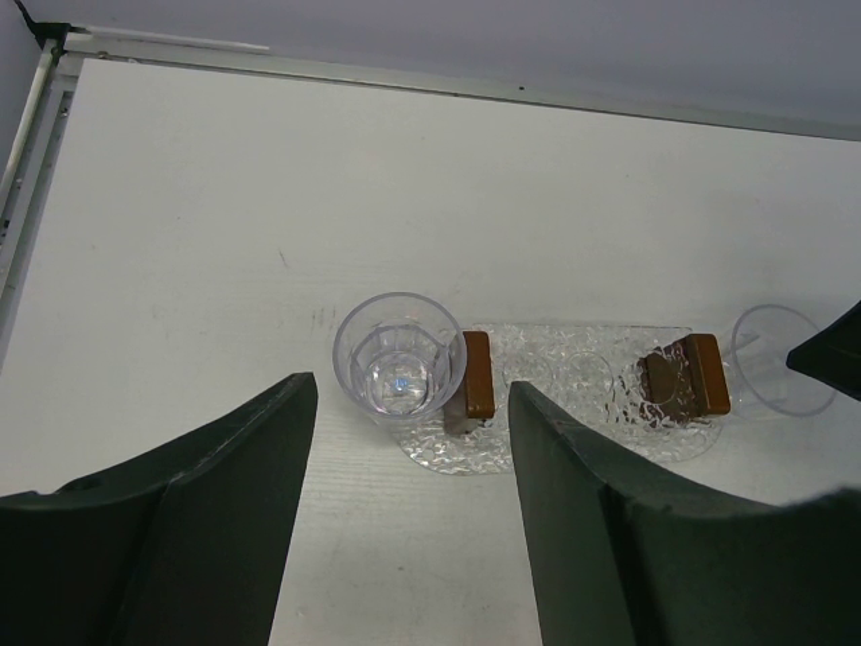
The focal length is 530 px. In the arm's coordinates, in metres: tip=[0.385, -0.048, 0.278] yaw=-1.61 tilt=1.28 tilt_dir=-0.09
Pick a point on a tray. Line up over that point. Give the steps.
Tray: pixel (565, 384)
Where the gripper would land: (367, 485)
Gap right in the image ≈ 0.156 m
Gap up in the image ≈ 0.082 m
Image right, in the arm's axes = (cos(yaw), sin(yaw)) = (cos(-1.61), sin(-1.61)) = (-0.039, -0.999)
Image up, in the arm's axes = (-sin(yaw), cos(yaw)) = (0.999, -0.039)
Move = gap right · image right + gap up · image up = 0.156 · (-0.039, -0.999) + 0.082 · (0.999, -0.039) = (0.076, -0.159) m
Goal = tip + move = (0.385, -0.048) + (0.076, -0.159) = (0.461, -0.207) m
Distance to move = √(0.076² + (-0.159)²) = 0.176 m
Lined up already (within 0.02 m)? 0.176 ≥ 0.02, so no
